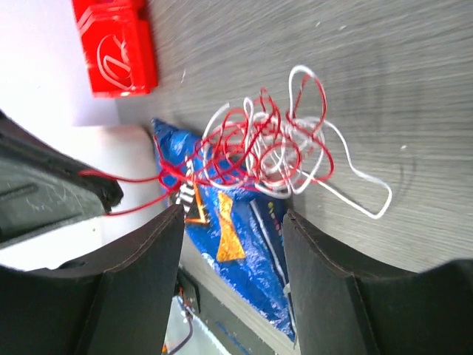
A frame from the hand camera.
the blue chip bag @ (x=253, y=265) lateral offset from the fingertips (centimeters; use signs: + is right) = 2
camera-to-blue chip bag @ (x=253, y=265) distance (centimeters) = 32
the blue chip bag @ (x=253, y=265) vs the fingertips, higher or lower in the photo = lower
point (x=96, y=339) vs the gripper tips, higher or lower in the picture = lower
